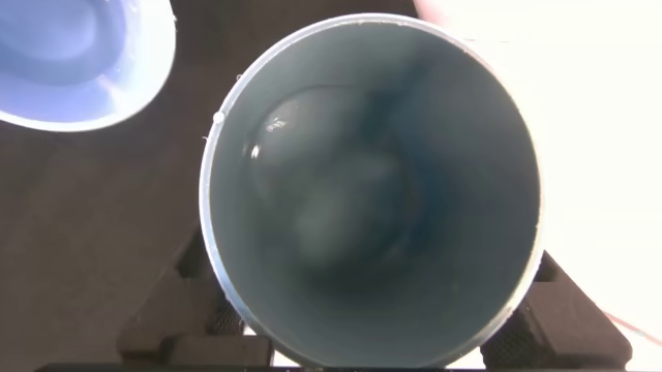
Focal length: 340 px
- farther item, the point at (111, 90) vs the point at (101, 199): point at (101, 199)
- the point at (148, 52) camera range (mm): 149
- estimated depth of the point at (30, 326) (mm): 242
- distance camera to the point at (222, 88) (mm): 265
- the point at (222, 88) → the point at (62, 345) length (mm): 240
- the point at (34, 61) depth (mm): 177
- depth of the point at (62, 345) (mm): 262
